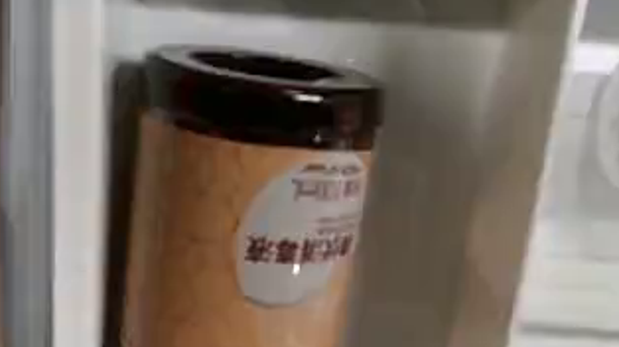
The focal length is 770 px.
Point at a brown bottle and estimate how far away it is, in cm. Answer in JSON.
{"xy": [255, 140], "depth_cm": 12.5}
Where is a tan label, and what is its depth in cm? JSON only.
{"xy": [241, 229], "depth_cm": 12.9}
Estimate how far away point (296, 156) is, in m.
0.13
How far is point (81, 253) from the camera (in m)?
0.14
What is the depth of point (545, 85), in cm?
13.6
